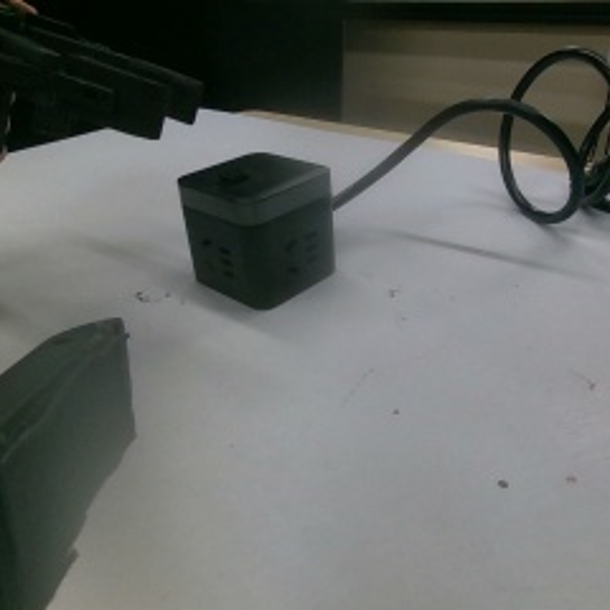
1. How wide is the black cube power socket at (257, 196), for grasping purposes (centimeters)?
7.3
